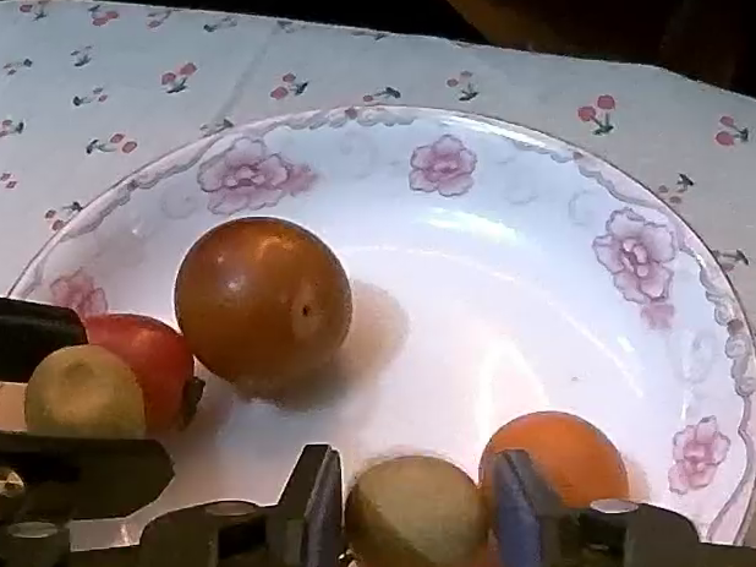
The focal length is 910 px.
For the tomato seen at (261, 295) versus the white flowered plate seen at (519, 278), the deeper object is the white flowered plate.
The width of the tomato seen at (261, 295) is 0.040 metres.
